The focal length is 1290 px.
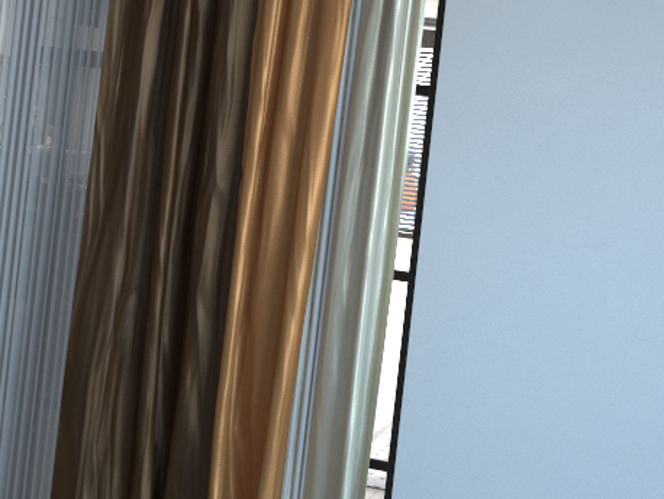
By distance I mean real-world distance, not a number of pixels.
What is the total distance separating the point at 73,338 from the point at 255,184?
610mm

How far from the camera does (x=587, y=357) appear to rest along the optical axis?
319cm

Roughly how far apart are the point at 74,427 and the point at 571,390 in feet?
4.15

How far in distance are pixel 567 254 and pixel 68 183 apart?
1.36m

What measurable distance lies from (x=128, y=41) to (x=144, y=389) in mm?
897

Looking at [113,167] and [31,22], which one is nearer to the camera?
[113,167]

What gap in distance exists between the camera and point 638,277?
314 cm

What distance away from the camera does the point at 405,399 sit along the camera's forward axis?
132 inches

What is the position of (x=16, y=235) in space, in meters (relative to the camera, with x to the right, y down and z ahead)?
(-0.87, -0.04, 3.60)

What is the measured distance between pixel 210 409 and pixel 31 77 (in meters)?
1.04

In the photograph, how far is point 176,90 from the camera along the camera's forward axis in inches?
130

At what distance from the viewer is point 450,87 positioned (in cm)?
325

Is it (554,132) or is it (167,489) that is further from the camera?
(167,489)

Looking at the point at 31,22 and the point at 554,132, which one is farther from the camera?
the point at 31,22

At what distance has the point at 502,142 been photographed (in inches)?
127

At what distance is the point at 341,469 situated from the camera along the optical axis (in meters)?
3.25

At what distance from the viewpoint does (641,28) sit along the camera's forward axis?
309 centimetres

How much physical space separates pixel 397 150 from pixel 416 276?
33cm

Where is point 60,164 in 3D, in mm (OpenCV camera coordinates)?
(-741, -233, 3539)

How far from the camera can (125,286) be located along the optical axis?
3389mm

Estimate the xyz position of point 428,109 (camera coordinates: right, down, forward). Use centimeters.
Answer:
(26, -38, 348)
